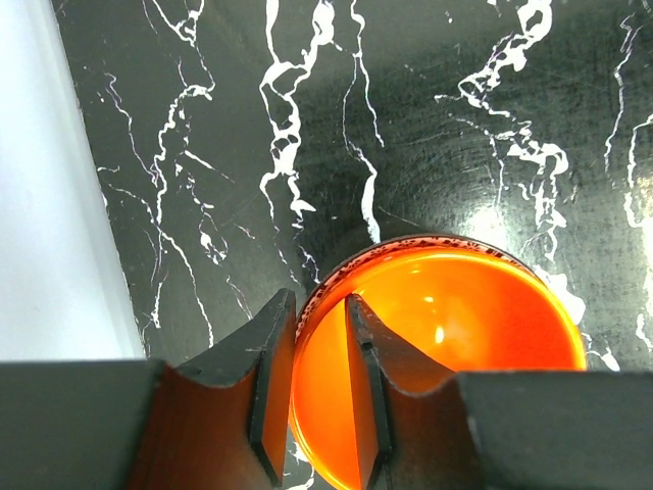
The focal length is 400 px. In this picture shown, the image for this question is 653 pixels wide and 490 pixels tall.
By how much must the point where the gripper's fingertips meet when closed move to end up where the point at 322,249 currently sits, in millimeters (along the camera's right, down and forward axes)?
(-1, -19, 70)

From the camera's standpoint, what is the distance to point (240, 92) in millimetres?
211

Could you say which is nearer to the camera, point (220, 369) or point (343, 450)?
point (220, 369)

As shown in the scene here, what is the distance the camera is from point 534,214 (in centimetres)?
20.9

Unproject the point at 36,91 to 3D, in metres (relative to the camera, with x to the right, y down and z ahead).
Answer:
(-0.160, -0.086, 0.215)

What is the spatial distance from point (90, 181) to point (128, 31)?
84 millimetres

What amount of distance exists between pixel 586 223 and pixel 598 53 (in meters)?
0.085

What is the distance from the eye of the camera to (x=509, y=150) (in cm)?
20.5

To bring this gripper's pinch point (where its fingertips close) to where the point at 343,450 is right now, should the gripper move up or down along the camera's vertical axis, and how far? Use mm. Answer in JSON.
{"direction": "down", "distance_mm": 67}

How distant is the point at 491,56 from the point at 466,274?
4.57 inches

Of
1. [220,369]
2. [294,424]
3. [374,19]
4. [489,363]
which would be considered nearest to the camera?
[220,369]

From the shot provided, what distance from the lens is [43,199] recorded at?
21.8 centimetres

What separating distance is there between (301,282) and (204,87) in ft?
0.385

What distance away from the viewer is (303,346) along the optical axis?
0.476ft

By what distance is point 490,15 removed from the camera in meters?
0.197

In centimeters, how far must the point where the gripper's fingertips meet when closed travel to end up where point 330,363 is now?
3.8

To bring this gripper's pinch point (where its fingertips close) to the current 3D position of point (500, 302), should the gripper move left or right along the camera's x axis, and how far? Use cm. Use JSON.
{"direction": "right", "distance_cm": 7.3}

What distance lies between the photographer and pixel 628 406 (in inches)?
1.25

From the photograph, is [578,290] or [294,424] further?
[578,290]

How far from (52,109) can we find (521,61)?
0.825 feet

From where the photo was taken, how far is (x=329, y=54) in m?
0.205

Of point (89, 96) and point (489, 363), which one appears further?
point (89, 96)

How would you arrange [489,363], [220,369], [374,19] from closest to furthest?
[220,369] < [489,363] < [374,19]

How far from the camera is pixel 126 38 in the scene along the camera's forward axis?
0.694ft

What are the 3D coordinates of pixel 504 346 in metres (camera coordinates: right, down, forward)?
(0.076, 0.042, 0.171)

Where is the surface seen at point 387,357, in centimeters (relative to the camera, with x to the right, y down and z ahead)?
(1.2, 2.3, 8.3)

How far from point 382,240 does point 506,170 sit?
7.4cm
